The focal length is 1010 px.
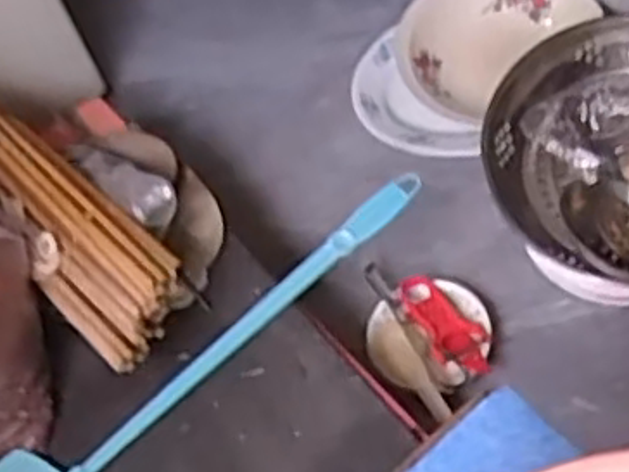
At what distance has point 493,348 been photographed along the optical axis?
95.2cm

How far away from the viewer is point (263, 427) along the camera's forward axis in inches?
33.64

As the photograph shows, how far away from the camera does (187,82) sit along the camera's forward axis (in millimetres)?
1225

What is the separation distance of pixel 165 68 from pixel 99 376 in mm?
480

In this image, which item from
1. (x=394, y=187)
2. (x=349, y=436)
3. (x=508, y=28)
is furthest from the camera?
(x=508, y=28)

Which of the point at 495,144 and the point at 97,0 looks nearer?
the point at 495,144

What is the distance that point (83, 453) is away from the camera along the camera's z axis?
33.77 inches

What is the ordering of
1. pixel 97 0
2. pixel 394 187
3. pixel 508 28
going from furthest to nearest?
pixel 97 0 → pixel 508 28 → pixel 394 187

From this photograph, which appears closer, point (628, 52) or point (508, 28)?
point (628, 52)

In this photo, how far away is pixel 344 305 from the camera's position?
3.326 ft

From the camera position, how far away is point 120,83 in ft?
4.06

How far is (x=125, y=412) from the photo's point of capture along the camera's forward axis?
87.1 centimetres

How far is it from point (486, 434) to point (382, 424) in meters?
0.22

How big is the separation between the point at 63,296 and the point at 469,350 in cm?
36.1

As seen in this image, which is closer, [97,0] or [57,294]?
[57,294]

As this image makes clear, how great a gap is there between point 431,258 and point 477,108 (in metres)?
0.20

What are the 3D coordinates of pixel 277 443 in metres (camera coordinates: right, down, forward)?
(-0.030, 0.173, 0.842)

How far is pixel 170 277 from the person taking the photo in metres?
0.84

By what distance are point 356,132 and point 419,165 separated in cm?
10.7

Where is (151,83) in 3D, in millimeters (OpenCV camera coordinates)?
(-186, -175, 1238)

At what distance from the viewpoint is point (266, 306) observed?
2.951ft

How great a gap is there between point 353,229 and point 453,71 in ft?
0.98

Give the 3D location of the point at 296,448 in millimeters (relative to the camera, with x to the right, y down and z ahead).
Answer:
(-15, 176, 835)
